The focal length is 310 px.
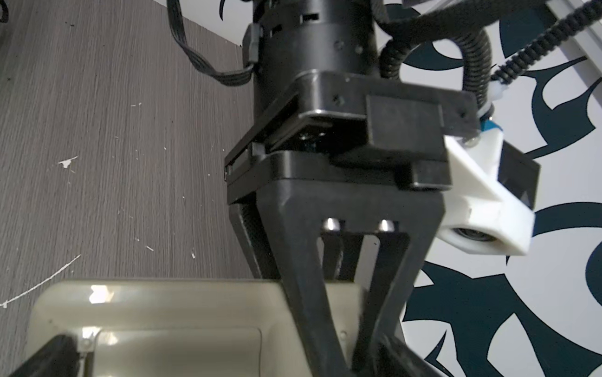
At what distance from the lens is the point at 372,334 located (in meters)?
0.124

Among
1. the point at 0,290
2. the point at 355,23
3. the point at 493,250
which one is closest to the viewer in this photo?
the point at 355,23

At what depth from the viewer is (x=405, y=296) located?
12.9cm

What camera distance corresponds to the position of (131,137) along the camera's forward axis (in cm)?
36.3

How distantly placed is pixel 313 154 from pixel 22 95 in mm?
362

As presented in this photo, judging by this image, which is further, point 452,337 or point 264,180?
point 452,337

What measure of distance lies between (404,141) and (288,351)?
78 mm

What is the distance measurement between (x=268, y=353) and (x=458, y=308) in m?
0.618

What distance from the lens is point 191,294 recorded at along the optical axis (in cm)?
10.7

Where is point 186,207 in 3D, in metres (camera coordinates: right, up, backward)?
(-0.152, -0.024, -0.390)

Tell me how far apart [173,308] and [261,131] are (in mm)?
70

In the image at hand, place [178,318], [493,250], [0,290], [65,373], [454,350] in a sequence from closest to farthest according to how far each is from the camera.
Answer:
[65,373]
[178,318]
[493,250]
[0,290]
[454,350]

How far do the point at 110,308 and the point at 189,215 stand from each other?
30.7 cm

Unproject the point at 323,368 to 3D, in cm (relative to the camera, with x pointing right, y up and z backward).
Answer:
(0.6, -5.8, -11.5)

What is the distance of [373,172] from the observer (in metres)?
0.121

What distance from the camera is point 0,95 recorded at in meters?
0.263

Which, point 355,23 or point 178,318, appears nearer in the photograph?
point 178,318

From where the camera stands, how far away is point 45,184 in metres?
0.271

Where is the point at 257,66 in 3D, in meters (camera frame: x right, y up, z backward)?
(-0.021, 0.053, -0.141)

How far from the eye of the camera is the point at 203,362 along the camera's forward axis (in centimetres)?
10.3

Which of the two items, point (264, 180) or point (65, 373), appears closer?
point (65, 373)

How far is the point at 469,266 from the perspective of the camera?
2.130 feet

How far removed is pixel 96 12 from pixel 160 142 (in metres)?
0.206
